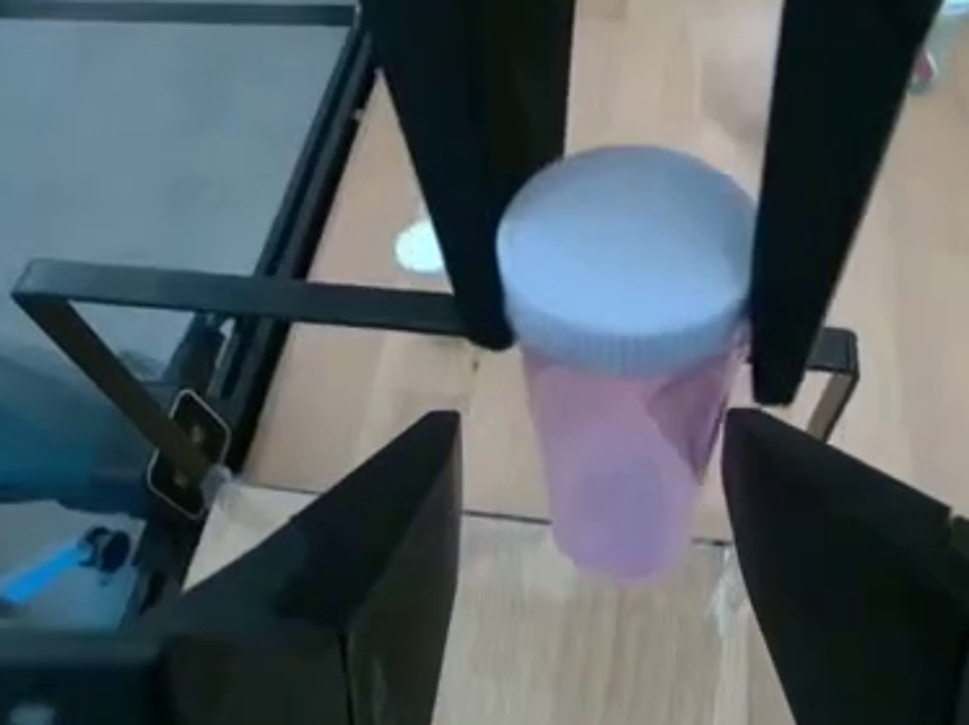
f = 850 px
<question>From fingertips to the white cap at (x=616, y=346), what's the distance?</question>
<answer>3.3 cm.</answer>
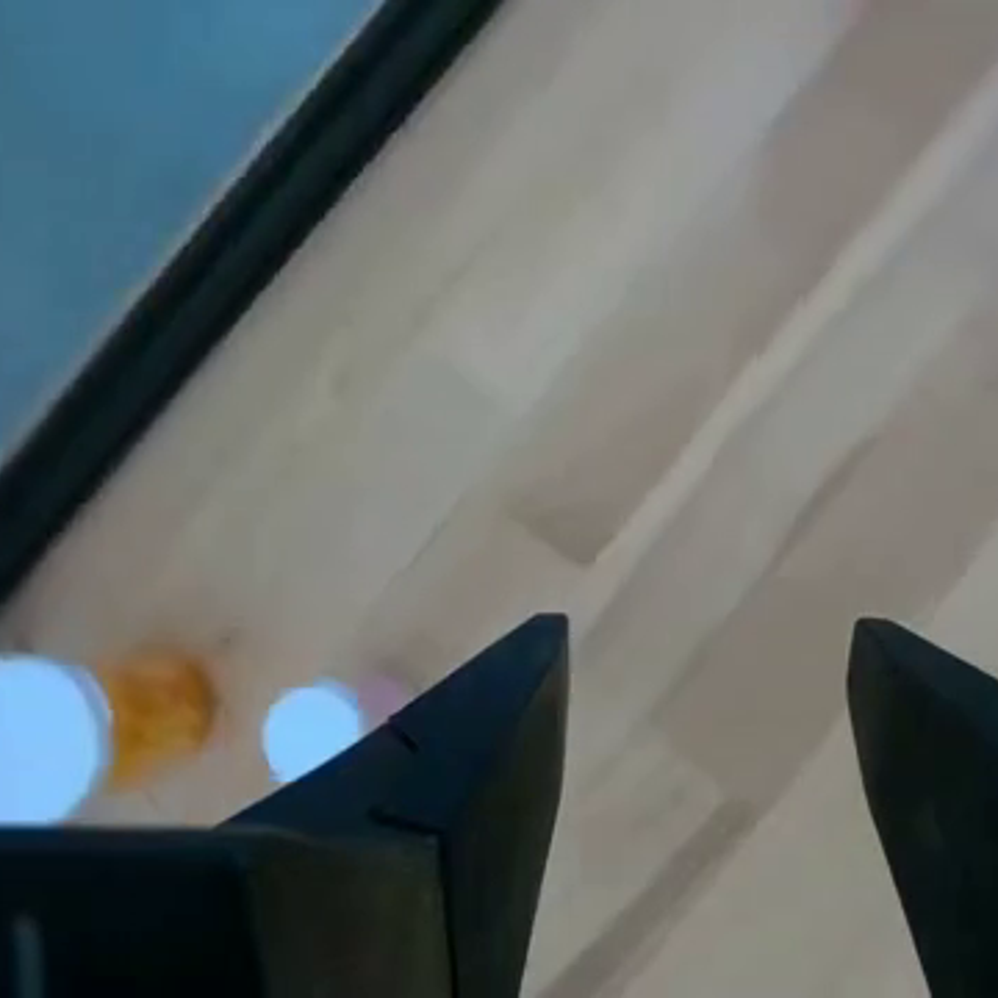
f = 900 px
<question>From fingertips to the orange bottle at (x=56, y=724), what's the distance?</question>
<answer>20.4 cm.</answer>
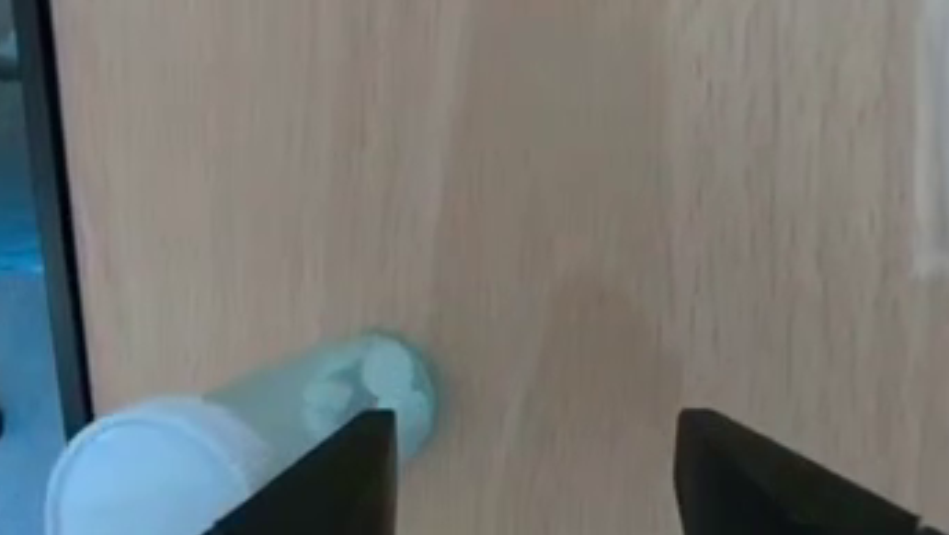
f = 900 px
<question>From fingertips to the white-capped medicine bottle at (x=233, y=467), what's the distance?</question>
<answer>4.0 cm.</answer>
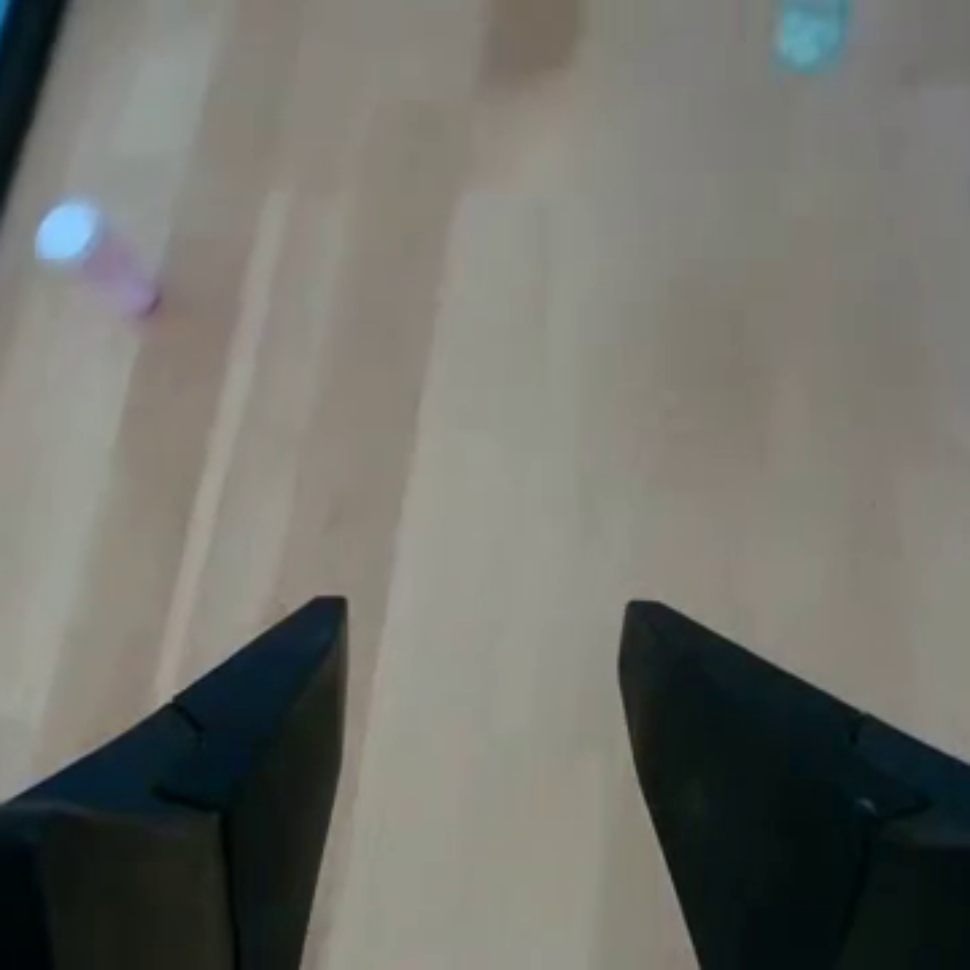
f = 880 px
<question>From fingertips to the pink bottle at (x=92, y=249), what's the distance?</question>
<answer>31.8 cm.</answer>
